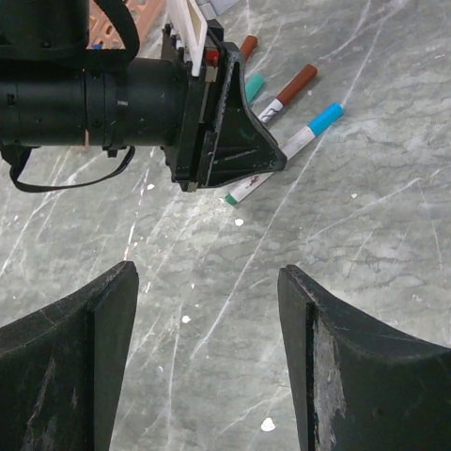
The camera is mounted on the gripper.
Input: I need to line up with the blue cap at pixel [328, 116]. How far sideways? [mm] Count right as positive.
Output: 91
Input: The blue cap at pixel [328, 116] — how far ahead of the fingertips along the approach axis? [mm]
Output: 202
